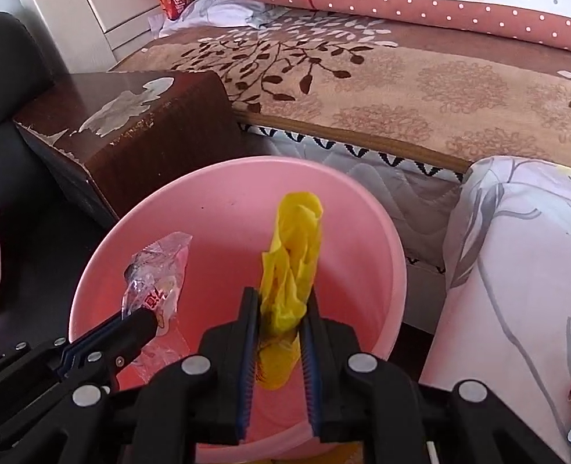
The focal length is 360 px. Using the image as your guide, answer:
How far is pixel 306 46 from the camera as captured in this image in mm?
462

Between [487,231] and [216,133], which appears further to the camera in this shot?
[216,133]

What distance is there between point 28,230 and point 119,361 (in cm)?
63.2

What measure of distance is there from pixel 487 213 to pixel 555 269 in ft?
0.240

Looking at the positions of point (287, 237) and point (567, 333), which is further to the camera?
point (567, 333)

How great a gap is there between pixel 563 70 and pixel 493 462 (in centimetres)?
44.4

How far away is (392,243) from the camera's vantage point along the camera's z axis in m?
0.194

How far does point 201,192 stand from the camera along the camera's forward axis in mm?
293

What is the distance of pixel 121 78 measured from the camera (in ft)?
1.482

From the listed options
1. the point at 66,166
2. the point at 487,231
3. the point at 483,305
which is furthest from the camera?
the point at 66,166

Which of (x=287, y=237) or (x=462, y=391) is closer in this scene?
(x=462, y=391)

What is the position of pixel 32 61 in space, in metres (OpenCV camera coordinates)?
(-0.542, -0.353, 0.558)

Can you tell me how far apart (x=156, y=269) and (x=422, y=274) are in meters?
0.353

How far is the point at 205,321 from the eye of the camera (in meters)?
0.348

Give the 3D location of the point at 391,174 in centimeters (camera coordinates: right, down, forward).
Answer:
(11.2, -6.0, 36.0)

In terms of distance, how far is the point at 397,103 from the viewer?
1.111 ft

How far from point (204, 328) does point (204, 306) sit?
2.5 centimetres

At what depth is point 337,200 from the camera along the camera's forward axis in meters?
0.248

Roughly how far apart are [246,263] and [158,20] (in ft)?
2.554

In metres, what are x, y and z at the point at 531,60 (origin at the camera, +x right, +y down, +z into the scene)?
(0.301, -0.202, 0.321)

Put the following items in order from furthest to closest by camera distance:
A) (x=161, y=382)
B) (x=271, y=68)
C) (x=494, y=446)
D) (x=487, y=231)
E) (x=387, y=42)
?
(x=271, y=68) > (x=387, y=42) > (x=487, y=231) > (x=161, y=382) > (x=494, y=446)

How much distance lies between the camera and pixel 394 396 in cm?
6.9

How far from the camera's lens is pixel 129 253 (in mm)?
268
